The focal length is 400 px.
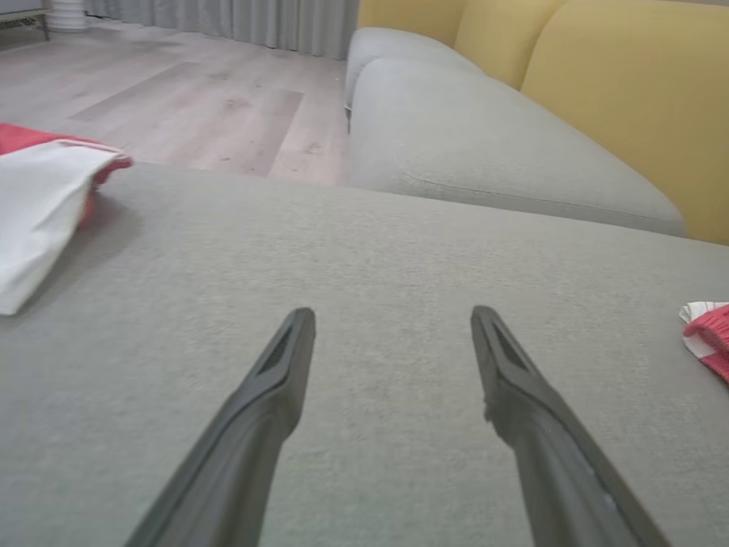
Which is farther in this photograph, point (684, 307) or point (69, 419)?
point (684, 307)

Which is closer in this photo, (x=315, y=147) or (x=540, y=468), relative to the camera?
(x=540, y=468)

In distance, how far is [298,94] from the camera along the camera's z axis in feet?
7.287

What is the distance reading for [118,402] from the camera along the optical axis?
176 millimetres

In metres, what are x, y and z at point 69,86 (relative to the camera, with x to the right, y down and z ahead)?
(-1.252, -0.792, 1.731)

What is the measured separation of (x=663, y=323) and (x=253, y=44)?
378.6 cm

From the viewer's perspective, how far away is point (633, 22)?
0.937 meters

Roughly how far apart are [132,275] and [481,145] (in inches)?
22.78

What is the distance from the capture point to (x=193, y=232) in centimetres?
28.8

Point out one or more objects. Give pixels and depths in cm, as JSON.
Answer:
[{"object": "yellow backrest", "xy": [681, 100], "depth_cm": 74.8}]

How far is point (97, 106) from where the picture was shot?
158.9 centimetres

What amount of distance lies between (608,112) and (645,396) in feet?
3.300

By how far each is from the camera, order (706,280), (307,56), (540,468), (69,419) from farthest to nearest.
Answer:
(307,56), (706,280), (69,419), (540,468)

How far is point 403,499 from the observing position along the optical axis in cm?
15.8

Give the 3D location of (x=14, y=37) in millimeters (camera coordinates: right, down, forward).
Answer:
(-2016, -1360, 2320)

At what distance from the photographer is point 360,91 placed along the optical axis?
125.2 cm

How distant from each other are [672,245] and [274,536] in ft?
1.601

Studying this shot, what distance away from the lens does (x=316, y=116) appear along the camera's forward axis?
1.923 m
